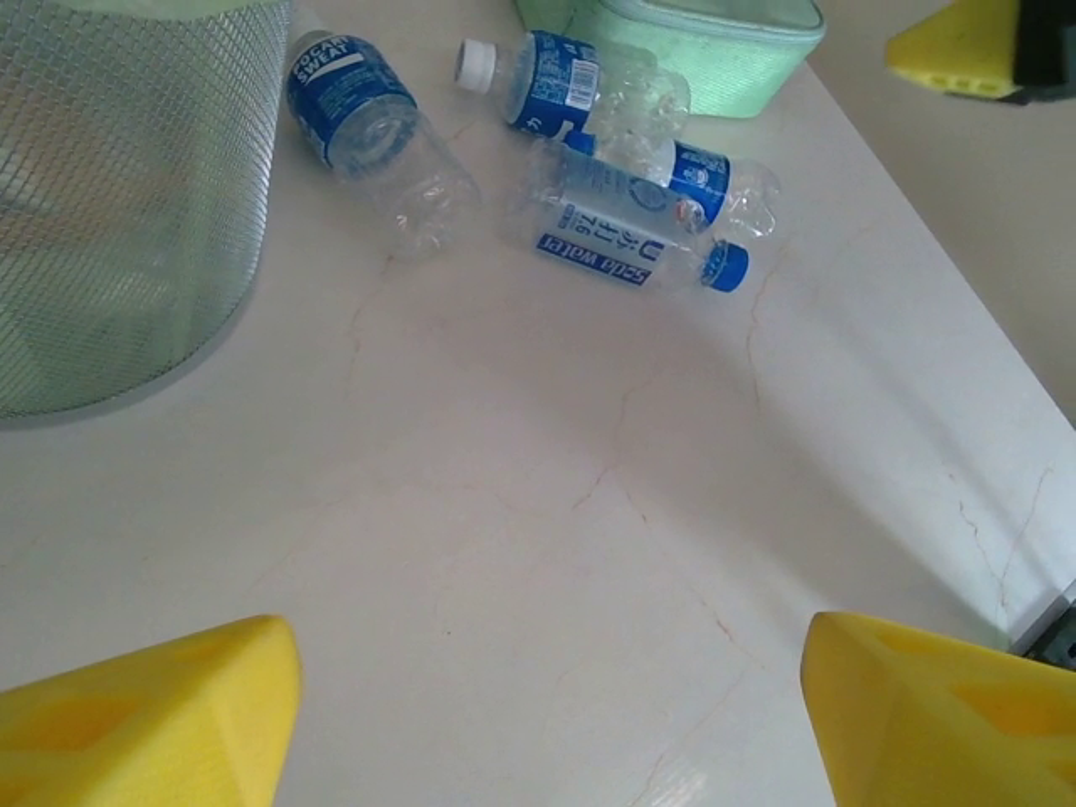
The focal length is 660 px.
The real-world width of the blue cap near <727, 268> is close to 2.7 cm.
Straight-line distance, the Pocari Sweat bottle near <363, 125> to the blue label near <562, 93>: 14.3 cm.
